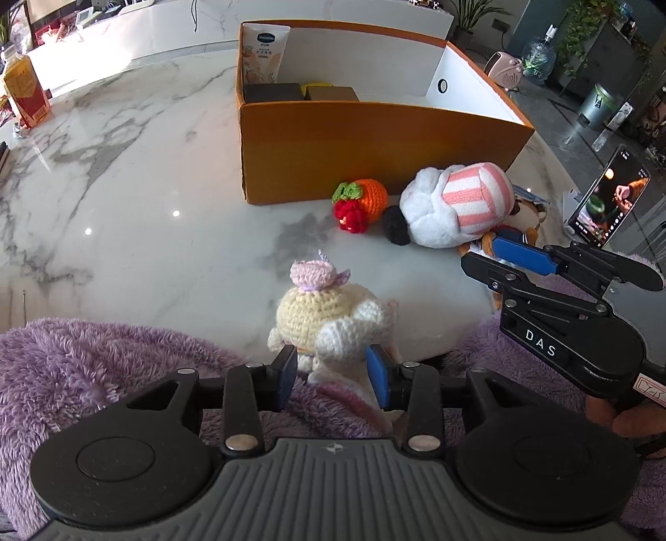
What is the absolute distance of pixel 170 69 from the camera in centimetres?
39.5

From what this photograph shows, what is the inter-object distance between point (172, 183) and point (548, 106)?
95.76 inches

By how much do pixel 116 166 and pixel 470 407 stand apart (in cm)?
40.3

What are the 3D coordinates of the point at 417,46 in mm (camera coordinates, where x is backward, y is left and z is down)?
(-339, -119, -328)

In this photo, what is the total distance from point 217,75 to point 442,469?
53.4 centimetres

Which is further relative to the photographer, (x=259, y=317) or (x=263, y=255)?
(x=263, y=255)

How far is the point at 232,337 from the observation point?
23.1cm

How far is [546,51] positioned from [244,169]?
2.66m

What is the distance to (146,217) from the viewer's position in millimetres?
265

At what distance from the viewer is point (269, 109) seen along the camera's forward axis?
192 mm

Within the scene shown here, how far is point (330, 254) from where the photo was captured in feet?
0.91

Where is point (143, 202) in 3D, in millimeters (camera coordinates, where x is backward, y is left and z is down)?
(-272, 196, -78)

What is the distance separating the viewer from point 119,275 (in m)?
0.23

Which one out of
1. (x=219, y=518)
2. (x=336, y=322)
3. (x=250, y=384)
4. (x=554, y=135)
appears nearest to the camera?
(x=219, y=518)

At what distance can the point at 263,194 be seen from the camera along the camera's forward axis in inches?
10.84

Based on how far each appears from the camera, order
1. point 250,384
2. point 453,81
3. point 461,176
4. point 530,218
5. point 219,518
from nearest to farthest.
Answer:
point 219,518 < point 250,384 < point 461,176 < point 530,218 < point 453,81

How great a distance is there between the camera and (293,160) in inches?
9.62

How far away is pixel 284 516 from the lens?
40 millimetres

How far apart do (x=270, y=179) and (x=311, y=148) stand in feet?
0.15

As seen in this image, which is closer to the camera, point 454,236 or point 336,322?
point 336,322

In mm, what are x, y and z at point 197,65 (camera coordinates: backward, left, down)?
(-403, 233, -364)

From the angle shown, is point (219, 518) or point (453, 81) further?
point (453, 81)

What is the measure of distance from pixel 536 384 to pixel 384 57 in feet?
1.41
